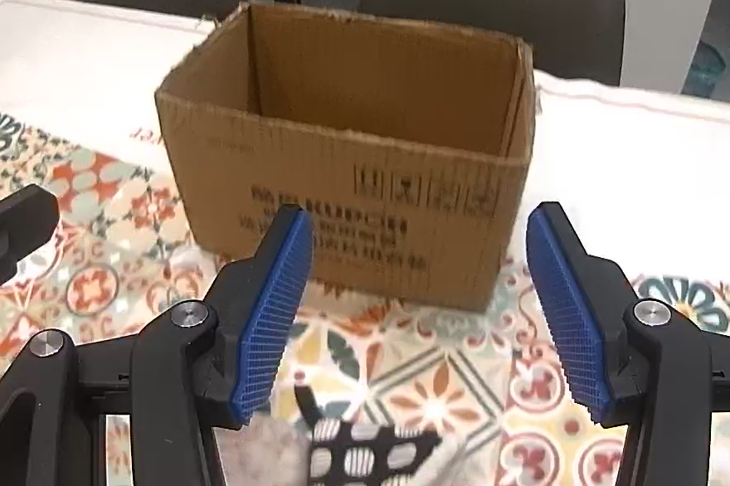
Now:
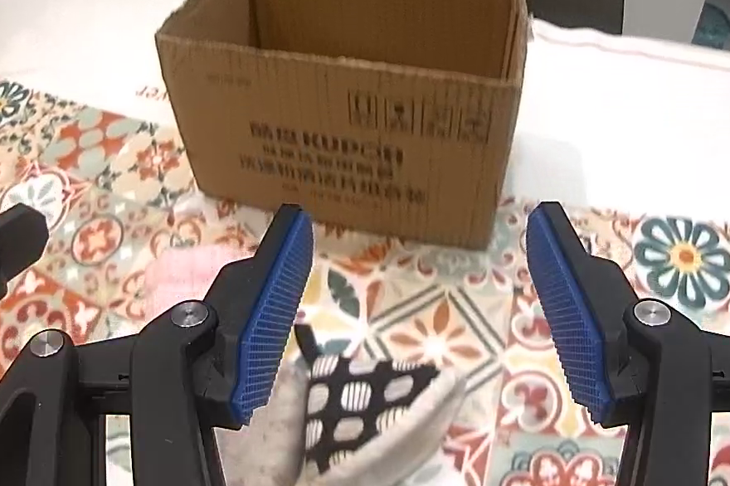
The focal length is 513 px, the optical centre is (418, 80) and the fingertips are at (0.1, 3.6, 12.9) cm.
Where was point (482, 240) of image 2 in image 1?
[482, 303]
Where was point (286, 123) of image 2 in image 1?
[288, 190]
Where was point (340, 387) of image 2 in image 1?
[342, 452]
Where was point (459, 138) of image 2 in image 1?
[464, 213]
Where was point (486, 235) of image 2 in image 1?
[486, 298]
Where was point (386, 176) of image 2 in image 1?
[388, 243]
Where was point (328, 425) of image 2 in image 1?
out of view
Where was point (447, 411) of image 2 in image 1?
[448, 475]
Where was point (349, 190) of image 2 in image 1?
[351, 254]
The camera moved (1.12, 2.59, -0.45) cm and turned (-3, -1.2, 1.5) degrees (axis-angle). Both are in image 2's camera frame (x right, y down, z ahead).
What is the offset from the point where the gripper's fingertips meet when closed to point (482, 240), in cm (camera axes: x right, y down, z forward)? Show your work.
Same point in image 1: (482, 303)
Lens distortion: too large to triangulate
Estimated depth ≈ 34.3 cm
Right of the camera ≈ 4.4 cm
Down from the camera ≈ 11.1 cm
From the fingertips = (right, down, depth) - fingertips = (4.4, 11.1, 34.3) - (0.1, 3.6, 12.9) = (4.3, 7.5, 21.4) cm
Between the fingers? no
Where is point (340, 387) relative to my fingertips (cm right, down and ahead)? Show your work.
Same point in image 1: (342, 452)
Lens distortion: too large to triangulate
Estimated depth ≈ 24.1 cm
Right of the camera ≈ -4.3 cm
Down from the camera ≈ 16.7 cm
From the fingertips = (right, down, depth) - fingertips = (-4.3, 16.7, 24.1) - (0.1, 3.6, 12.9) = (-4.4, 13.1, 11.2) cm
Between the fingers? no
